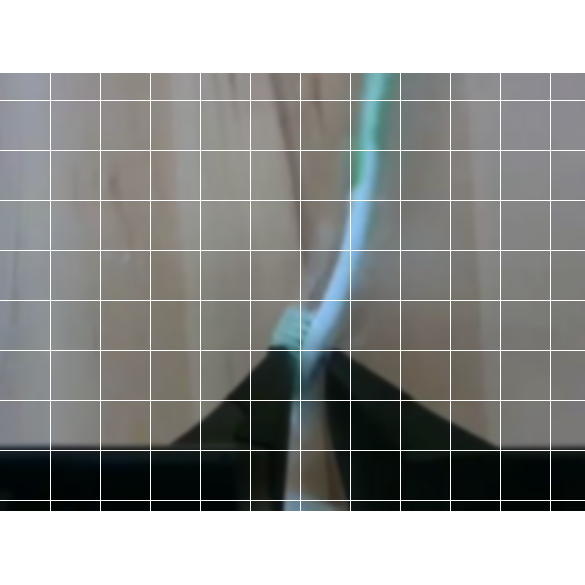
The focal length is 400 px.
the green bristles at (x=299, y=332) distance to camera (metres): 0.114
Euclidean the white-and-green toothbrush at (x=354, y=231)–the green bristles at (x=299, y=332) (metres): 0.034
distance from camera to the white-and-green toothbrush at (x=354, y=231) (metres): 0.117
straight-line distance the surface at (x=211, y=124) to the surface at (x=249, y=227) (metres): 0.032
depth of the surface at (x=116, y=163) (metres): 0.112
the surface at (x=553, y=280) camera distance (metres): 0.121
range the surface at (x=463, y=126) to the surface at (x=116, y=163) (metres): 0.103
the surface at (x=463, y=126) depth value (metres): 0.119
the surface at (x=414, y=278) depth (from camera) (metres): 0.118
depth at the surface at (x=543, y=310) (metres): 0.121
